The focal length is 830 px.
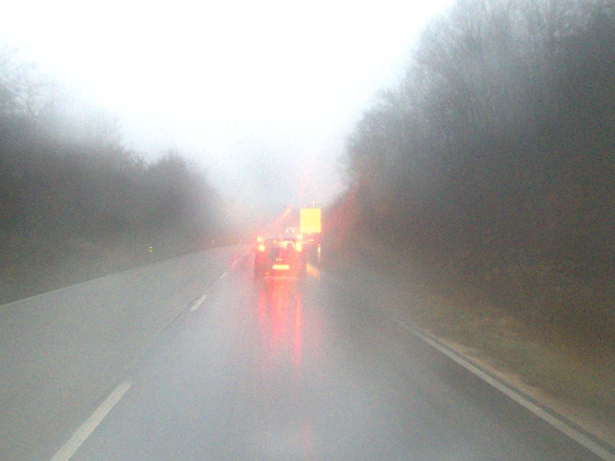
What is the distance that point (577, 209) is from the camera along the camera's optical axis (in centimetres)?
3253

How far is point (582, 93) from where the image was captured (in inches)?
826

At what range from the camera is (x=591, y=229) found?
99.2 feet

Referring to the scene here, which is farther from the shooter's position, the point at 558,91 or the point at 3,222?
the point at 3,222

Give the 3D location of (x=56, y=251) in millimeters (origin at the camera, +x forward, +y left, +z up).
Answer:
(36782, 11254, -890)

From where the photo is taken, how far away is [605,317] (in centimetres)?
2166

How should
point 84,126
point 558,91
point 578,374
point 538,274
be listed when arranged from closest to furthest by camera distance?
point 578,374, point 558,91, point 538,274, point 84,126

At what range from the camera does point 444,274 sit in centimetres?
3436

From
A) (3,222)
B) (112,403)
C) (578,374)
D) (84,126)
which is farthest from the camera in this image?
(84,126)

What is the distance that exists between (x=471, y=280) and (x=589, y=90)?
8947 millimetres

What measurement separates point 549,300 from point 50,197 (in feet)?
82.1

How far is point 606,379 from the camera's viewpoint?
9060mm

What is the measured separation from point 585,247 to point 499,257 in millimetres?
3143

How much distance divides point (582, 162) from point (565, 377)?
83.7 feet

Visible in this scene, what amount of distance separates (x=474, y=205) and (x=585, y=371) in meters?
34.1

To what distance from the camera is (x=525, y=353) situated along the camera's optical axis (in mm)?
10970

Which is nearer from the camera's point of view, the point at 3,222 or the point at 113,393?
the point at 113,393

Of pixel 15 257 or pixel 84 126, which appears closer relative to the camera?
pixel 15 257

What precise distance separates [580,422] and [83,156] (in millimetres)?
47133

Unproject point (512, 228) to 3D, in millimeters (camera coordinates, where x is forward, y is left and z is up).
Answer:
(27276, -6707, 73)

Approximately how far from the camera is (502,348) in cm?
1126

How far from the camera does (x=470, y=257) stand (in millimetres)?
32570

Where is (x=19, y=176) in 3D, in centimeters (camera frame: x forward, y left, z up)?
(3041, 1070, 191)
